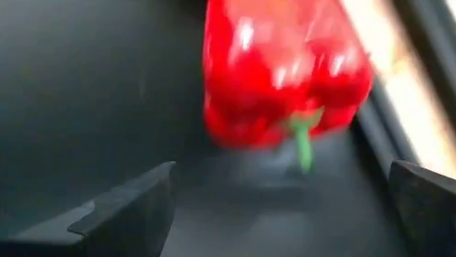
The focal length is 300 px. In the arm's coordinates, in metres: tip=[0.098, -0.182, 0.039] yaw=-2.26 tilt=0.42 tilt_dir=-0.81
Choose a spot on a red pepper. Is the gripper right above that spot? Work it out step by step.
Red pepper: at (279, 49)
Spot straight below the gripper: (275, 162)
Gap right in the image: about -0.005 m
Gap up in the image: about 0.044 m
Image right, in the arm's axes = (cos(yaw), sin(yaw)) = (cos(-2.26), sin(-2.26)) = (-0.636, -0.772)
Image up, in the arm's axes = (-sin(yaw), cos(yaw)) = (0.772, -0.636)
Move = gap right * image right + gap up * image up = -0.005 * (-0.636, -0.772) + 0.044 * (0.772, -0.636) = (0.037, -0.024) m
Target = tip + move = (0.098, -0.182) + (0.037, -0.024) = (0.135, -0.206) m
Length of the move = sqrt(0.037^2 + (-0.024)^2) = 0.044 m
Lined up (within 0.02 m)? 0.044 >= 0.02, so no
